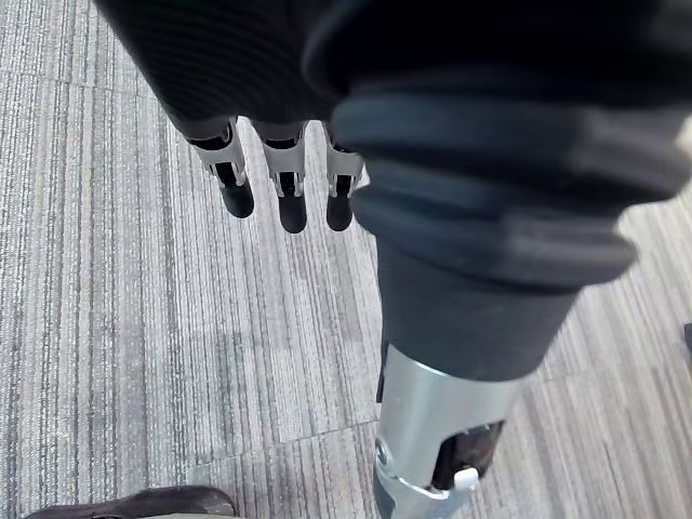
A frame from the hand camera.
Between the spot at (199, 256) and the spot at (340, 292), the one lying at greater depth is the spot at (340, 292).
The distance between the lens and the spot at (279, 256) is four hundred thirty-three millimetres.
Between the spot at (90, 175) and the spot at (446, 333), the one closer to the camera is the spot at (446, 333).
In terms of distance to the camera, between the spot at (395, 320) and the spot at (68, 66) the larger belongs to the spot at (68, 66).
